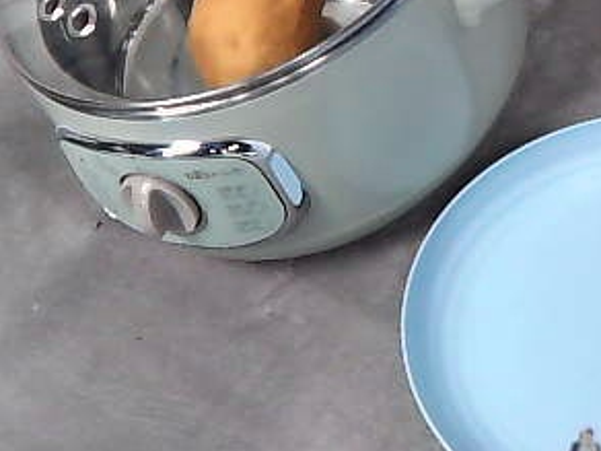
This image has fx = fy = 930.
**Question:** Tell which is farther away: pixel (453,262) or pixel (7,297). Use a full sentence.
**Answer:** Depth comparison of pixel (453,262) and pixel (7,297): the farther is pixel (7,297).

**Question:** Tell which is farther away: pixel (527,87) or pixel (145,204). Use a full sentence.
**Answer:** Depth comparison of pixel (527,87) and pixel (145,204): the farther is pixel (527,87).

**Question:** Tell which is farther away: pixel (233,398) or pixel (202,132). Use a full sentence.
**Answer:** Depth comparison of pixel (233,398) and pixel (202,132): the farther is pixel (233,398).

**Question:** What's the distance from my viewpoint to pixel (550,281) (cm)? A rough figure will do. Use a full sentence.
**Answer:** The distance between the camera and pixel (550,281) comes out to 43 cm.

